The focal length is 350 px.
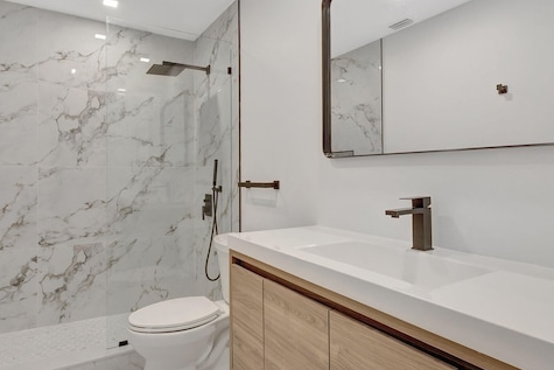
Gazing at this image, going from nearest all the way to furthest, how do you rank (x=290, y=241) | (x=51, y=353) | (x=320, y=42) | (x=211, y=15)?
1. (x=290, y=241)
2. (x=320, y=42)
3. (x=51, y=353)
4. (x=211, y=15)

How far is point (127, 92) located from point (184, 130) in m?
0.45

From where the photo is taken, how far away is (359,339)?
88 centimetres

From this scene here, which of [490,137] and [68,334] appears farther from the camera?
[68,334]

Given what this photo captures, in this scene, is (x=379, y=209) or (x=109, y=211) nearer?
(x=379, y=209)

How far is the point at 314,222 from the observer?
70.5 inches

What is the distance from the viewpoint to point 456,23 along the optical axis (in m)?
1.16

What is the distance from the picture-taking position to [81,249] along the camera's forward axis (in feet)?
9.18

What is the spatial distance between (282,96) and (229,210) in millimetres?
988

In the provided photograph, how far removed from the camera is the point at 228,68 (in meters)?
2.53

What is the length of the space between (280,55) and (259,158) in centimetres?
65

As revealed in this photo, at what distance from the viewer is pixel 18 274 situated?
263 centimetres

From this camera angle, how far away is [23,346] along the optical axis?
2.40 m

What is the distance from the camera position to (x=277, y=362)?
3.95ft

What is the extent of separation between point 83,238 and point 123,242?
61 centimetres

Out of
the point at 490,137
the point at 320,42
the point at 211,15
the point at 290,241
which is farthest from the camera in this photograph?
the point at 211,15

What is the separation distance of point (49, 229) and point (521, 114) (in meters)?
3.08

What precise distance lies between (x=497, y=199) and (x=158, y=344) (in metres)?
1.67

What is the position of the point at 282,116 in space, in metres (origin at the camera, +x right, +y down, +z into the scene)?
(0.03, -0.40, 2.00)

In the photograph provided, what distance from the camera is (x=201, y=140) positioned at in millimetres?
2573

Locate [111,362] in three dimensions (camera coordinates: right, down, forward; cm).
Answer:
(-104, 111, 220)

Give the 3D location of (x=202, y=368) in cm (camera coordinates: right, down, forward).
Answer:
(-46, 111, 216)

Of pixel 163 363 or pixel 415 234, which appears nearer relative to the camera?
pixel 415 234
